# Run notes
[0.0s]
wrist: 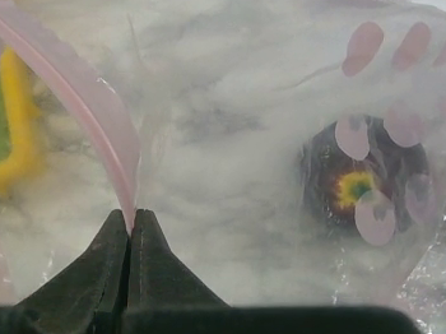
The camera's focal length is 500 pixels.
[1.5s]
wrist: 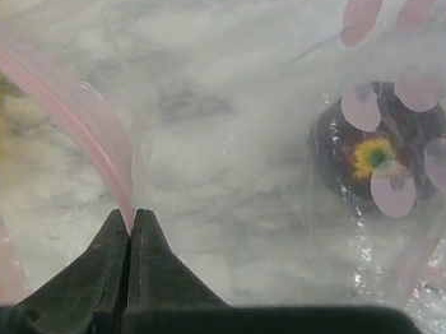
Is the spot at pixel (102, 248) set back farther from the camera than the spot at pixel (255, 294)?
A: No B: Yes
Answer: A
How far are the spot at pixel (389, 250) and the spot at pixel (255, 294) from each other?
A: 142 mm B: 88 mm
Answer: B
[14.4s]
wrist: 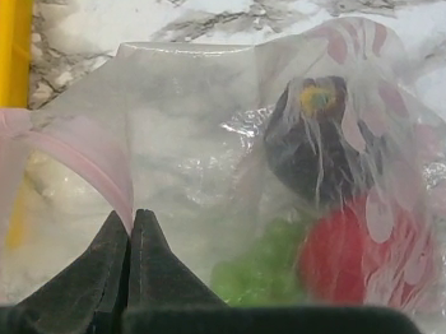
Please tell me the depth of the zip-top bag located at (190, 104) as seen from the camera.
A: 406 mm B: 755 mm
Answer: A
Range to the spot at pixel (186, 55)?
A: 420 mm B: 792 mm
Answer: A
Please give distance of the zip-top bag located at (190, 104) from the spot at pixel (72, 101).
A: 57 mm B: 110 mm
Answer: B
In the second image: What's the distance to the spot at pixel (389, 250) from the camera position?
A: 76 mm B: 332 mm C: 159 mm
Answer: B
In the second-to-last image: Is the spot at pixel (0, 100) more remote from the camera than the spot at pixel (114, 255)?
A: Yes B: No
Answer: A
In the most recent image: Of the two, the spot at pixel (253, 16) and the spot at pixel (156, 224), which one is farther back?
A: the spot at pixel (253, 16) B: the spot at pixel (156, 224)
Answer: A
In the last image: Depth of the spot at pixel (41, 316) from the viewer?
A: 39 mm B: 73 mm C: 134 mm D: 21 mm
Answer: B
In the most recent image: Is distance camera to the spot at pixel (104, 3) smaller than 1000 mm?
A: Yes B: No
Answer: A
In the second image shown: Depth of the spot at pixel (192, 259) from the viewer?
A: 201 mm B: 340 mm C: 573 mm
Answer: B
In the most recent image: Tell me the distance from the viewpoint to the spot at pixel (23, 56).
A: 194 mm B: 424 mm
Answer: B
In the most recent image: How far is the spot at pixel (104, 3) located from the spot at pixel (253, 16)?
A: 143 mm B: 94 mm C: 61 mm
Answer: A
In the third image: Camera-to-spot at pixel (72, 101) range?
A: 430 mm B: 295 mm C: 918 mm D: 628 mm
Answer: A
